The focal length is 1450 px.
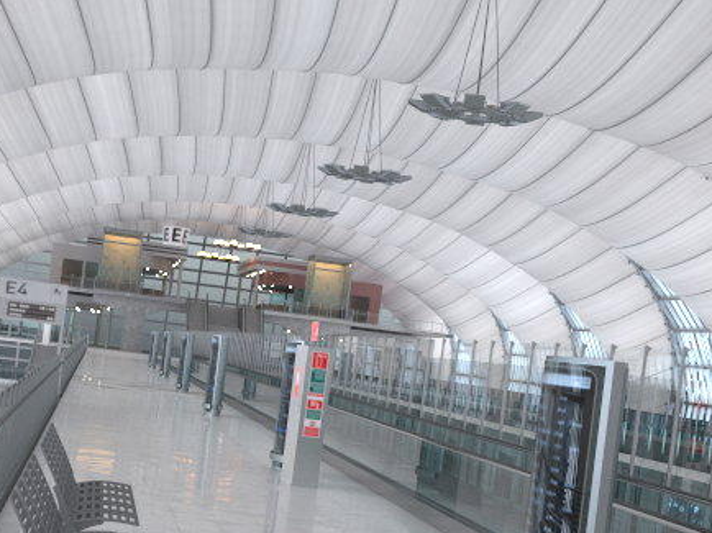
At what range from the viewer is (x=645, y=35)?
47077mm

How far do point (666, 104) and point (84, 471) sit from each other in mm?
36759

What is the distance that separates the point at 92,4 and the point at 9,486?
108 ft

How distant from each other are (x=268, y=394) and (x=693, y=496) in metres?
21.0

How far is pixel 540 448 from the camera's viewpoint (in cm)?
861

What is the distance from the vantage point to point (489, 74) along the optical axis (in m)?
50.8

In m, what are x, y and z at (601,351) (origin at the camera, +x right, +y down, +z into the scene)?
(2.70, 0.95, 16.06)

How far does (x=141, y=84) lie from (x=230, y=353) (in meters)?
12.7

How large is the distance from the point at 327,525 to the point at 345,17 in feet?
112

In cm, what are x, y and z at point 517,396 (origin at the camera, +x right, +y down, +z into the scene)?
(211, 169, 1895)

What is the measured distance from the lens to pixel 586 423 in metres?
8.18

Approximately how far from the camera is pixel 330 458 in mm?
22843

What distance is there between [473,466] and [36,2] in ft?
109

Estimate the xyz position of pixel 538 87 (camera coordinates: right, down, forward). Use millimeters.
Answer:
(6360, -6197, 51236)

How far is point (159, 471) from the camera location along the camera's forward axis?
18305 mm

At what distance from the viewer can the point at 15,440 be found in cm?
1563

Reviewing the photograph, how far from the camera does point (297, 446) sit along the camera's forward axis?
1862 centimetres

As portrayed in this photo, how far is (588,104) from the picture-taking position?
170 ft
